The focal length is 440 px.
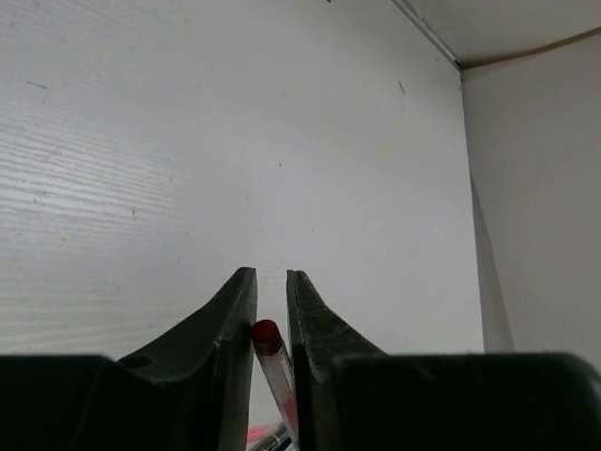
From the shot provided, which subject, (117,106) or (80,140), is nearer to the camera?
(80,140)

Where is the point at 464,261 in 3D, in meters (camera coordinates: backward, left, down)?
(-0.704, -0.261, 0.058)

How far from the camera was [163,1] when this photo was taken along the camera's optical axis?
28.7 cm

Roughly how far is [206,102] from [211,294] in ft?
0.44

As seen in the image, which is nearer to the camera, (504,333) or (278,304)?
(278,304)

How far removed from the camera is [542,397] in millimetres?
32

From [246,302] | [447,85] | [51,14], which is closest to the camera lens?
[246,302]

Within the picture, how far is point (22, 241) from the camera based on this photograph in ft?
0.67

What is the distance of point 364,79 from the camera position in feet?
1.66

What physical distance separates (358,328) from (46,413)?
41.5cm

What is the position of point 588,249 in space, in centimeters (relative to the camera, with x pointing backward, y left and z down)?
(-74.9, -48.6, 4.1)

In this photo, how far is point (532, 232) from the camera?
2.612 feet

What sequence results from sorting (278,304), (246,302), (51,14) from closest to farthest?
(246,302) < (51,14) < (278,304)

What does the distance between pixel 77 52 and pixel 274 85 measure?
169mm

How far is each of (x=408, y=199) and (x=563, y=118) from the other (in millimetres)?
431

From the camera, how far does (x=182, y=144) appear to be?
286mm

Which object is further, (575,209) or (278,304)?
(575,209)

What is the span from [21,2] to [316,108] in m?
0.26

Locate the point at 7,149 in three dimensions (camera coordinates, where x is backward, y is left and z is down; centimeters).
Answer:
(-20.3, 14.0, -3.6)

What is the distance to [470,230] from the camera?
2.454ft

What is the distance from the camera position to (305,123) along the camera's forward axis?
1.313 ft

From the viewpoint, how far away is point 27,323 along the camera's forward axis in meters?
0.20

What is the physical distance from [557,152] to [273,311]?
686mm
